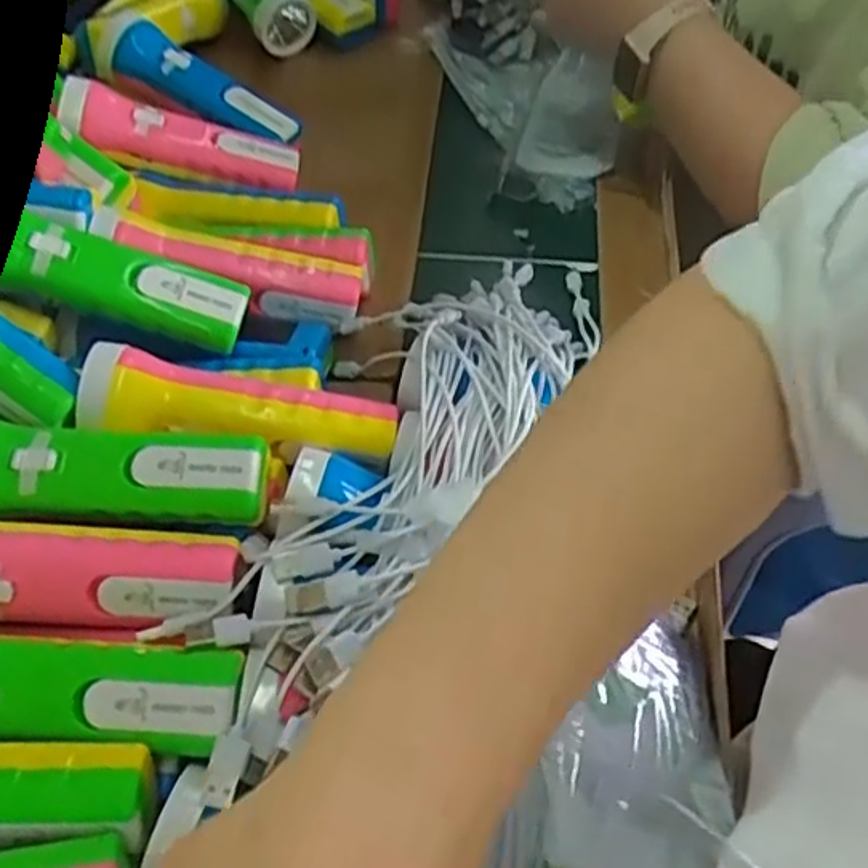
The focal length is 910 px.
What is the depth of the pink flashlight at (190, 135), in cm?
62.6
